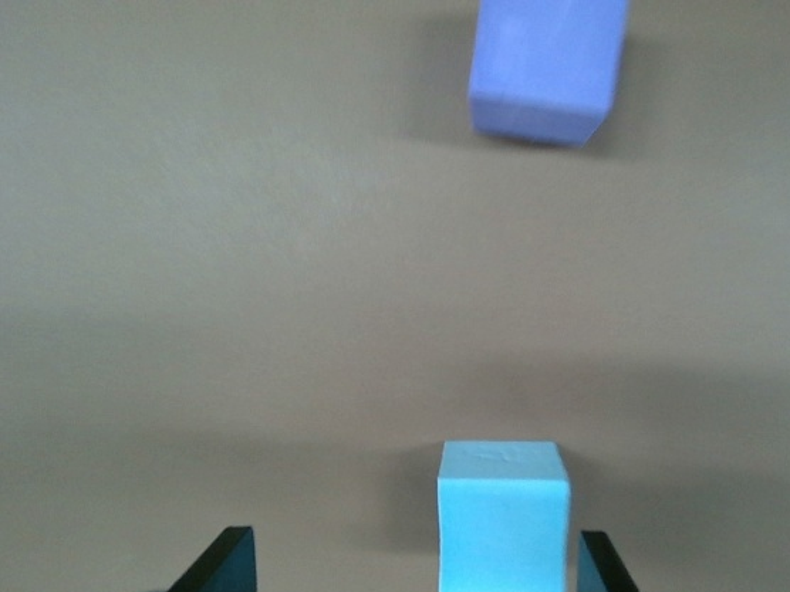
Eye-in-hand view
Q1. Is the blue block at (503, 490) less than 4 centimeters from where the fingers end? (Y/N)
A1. N

